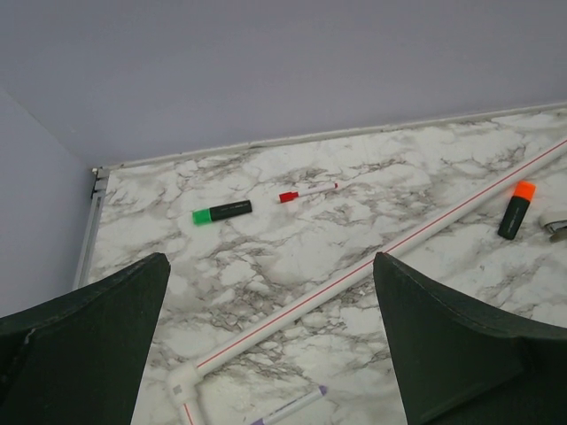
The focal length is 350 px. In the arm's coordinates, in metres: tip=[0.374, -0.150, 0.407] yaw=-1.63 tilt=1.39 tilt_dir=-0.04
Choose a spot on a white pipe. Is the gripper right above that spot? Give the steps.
White pipe: pixel (412, 238)
Spot straight below the gripper: (310, 366)
Error right in the picture ~ 0.163 m
Error up in the picture ~ 0.175 m
Picture right, in the arm's axes = (cos(yaw), sin(yaw)) = (cos(-1.63), sin(-1.63)) = (-0.059, -0.998)
Picture up, in the arm's axes = (-sin(yaw), cos(yaw)) = (0.998, -0.059)
Move = error right * picture right + error up * picture up = 0.163 * (-0.059, -0.998) + 0.175 * (0.998, -0.059) = (0.165, -0.173) m
Goal = tip + move = (0.374, -0.150) + (0.165, -0.173) = (0.539, -0.323) m
Distance to move = sqrt(0.165**2 + (-0.173)**2) = 0.239 m
Lined up (within 0.02 m)? 0.239 >= 0.02, so no
